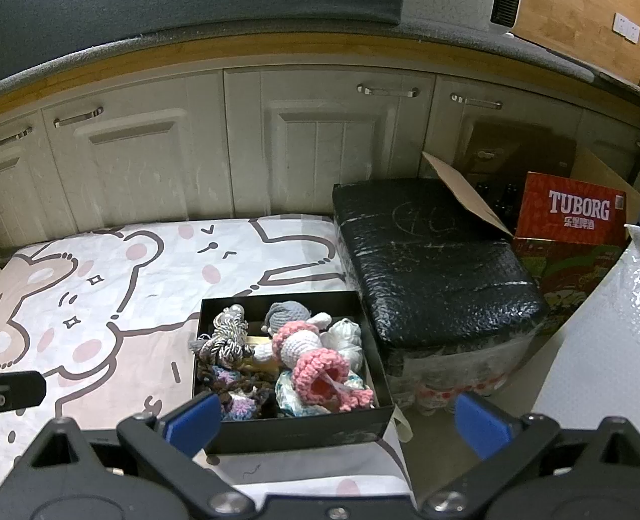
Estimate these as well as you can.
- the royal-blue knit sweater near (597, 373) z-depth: Royal-blue knit sweater not found.
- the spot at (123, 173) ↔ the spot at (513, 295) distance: 69.2 cm.
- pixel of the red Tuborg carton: (575, 216)
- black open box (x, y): (294, 432)
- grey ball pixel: (286, 314)
